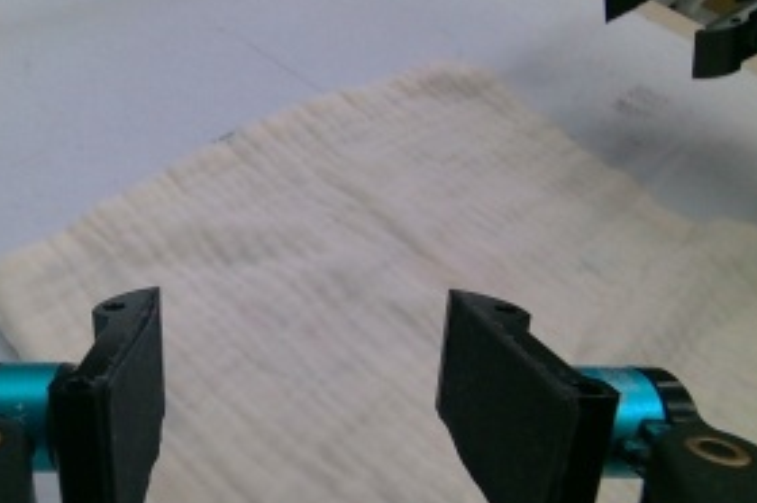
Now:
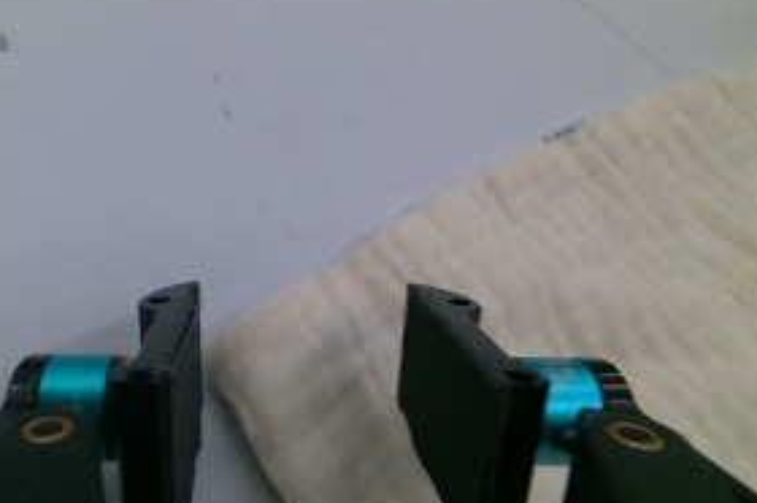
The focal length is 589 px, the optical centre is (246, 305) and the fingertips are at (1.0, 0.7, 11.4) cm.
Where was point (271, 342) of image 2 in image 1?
[13, 275]
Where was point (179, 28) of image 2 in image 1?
out of view
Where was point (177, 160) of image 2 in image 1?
out of view
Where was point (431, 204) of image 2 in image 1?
[126, 188]
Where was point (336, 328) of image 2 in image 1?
[55, 263]
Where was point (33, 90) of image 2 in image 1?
out of view
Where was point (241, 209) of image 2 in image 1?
out of view
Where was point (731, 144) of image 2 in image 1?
[348, 130]
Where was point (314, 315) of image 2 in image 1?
[40, 256]
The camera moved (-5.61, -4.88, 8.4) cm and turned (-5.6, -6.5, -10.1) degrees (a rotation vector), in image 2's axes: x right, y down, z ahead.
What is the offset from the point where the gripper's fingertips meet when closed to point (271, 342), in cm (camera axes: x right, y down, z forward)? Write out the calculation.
Match in image 1: (13, 275)
Lens distortion: small
Without the rotation = (13, 275) rotated by (5.6, 6.5, 10.1) degrees = (98, 185)
Disparity in x = 98 - 271 = -173 px
Pixels from centre = 98 - 246 = -148 px
Depth = (focal length * move right - pixels from centre * move ahead) / disparity = (589 * (-5.61) - (-148) * 8.4) / (-173) = (-3304.29 - (-1243.2)) / (-173) = -2061.09 / (-173) = 11.9 cm
Right of the camera = (x - centre x) * depth / focal length = (271 - 246) * 11.9 / 589 = 0.5 cm
Down from the camera = (y - centre y) * depth / focal length = (342 - 305) * 11.9 / 589 = 0.7 cm
Offset = (right, down, depth) - fingertips = (0.5, 0.7, 11.9) - (1.0, 0.7, 11.4) = (-0.5, 0.0, 0.5) cm
Between the fingers? maybe
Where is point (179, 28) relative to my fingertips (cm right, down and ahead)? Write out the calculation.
Match in image 1: out of view, so can't triangulate
Estimated depth ~ 16.1 cm
Right of the camera = (x - centre x) * depth / focal length = (179 - 246) * 16.1 / 589 = -1.8 cm
Down from the camera = (y - centre y) * depth / focal length = (28 - 305) * 16.1 / 589 = -7.6 cm
Offset = (right, down, depth) - fingertips = (-1.8, -7.6, 16.1) - (1.0, 0.7, 11.4) = (-2.8, -8.3, 4.7) cm
Between the fingers? no
